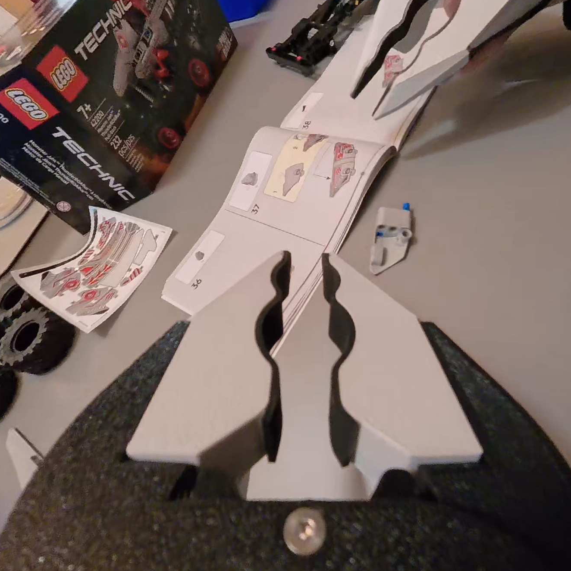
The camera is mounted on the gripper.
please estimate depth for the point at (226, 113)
About 40.8cm from the camera.

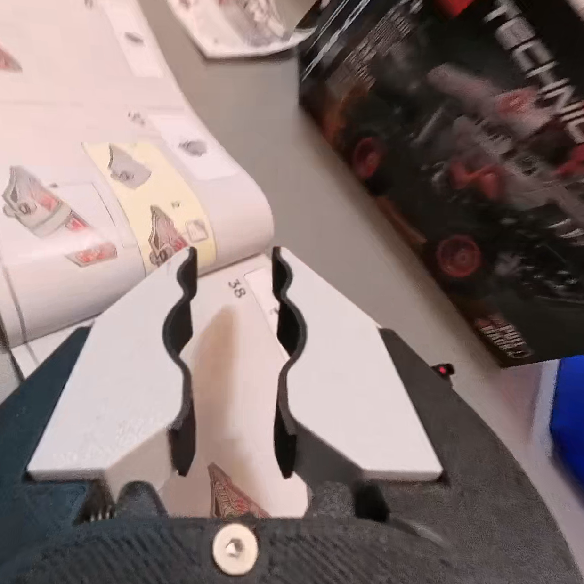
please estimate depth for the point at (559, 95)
About 22.0cm from the camera.

